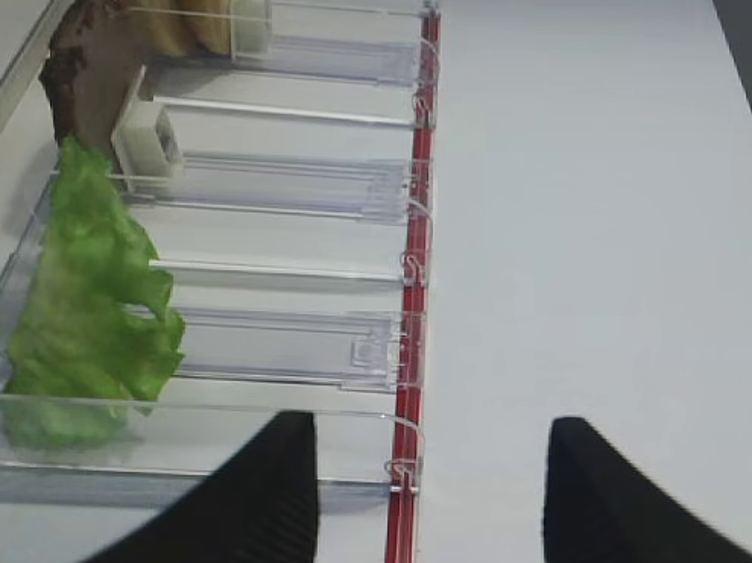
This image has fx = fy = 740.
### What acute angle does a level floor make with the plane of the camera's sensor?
38°

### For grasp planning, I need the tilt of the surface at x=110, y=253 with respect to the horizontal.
53°

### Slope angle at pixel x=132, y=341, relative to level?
69°

